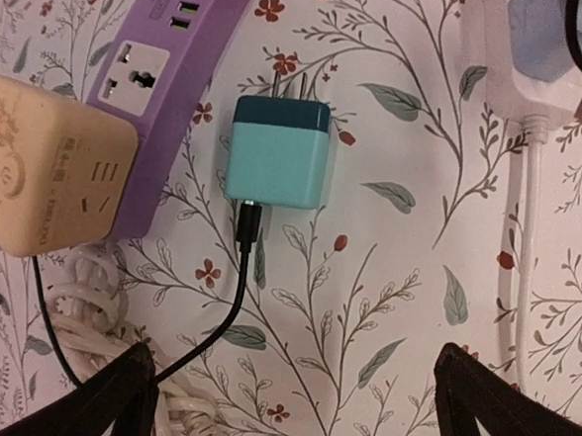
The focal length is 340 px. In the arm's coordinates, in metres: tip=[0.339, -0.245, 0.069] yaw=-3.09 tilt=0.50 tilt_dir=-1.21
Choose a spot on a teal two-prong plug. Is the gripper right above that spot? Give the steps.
Teal two-prong plug: at (280, 139)
Going straight down, the gripper lands at: (317, 308)
Error right in the image ≈ -0.012 m
Error up in the image ≈ 0.076 m
Image right, in the arm's axes = (cos(yaw), sin(yaw)) = (cos(-3.09), sin(-3.09)) = (-0.999, -0.052)
Image up, in the arm's axes = (-sin(yaw), cos(yaw)) = (0.052, -0.999)
Move = error right × image right + error up × image up = -0.012 × (-0.999, -0.052) + 0.076 × (0.052, -0.999) = (0.016, -0.075) m
Target = tip + move = (0.339, -0.245) + (0.016, -0.075) = (0.355, -0.320) m
Distance to move = √(0.016² + (-0.075)²) = 0.077 m
Lined up (within 0.02 m)? 0.077 ≥ 0.02, so no
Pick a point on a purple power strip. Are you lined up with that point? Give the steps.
Purple power strip: at (185, 13)
Going straight down, the gripper lands at: (317, 308)
Error right in the image ≈ -0.059 m
Error up in the image ≈ 0.141 m
Image right, in the arm's axes = (cos(yaw), sin(yaw)) = (cos(-3.09), sin(-3.09)) = (-0.999, -0.052)
Image up, in the arm's axes = (-sin(yaw), cos(yaw)) = (0.052, -0.999)
Move = error right × image right + error up × image up = -0.059 × (-0.999, -0.052) + 0.141 × (0.052, -0.999) = (0.066, -0.138) m
Target = tip + move = (0.339, -0.245) + (0.066, -0.138) = (0.405, -0.383) m
Distance to move = √(0.066² + (-0.138)²) = 0.153 m
Lined up (within 0.02 m)? 0.153 ≥ 0.02, so no
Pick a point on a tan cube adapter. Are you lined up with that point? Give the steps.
Tan cube adapter: at (57, 156)
Going straight down, the gripper lands at: (317, 308)
Error right in the image ≈ -0.074 m
Error up in the image ≈ 0.065 m
Image right, in the arm's axes = (cos(yaw), sin(yaw)) = (cos(-3.09), sin(-3.09)) = (-0.999, -0.052)
Image up, in the arm's axes = (-sin(yaw), cos(yaw)) = (0.052, -0.999)
Move = error right × image right + error up × image up = -0.074 × (-0.999, -0.052) + 0.065 × (0.052, -0.999) = (0.077, -0.061) m
Target = tip + move = (0.339, -0.245) + (0.077, -0.061) = (0.416, -0.306) m
Distance to move = √(0.077² + (-0.061)²) = 0.098 m
Lined up (within 0.02 m)? 0.098 ≥ 0.02, so no
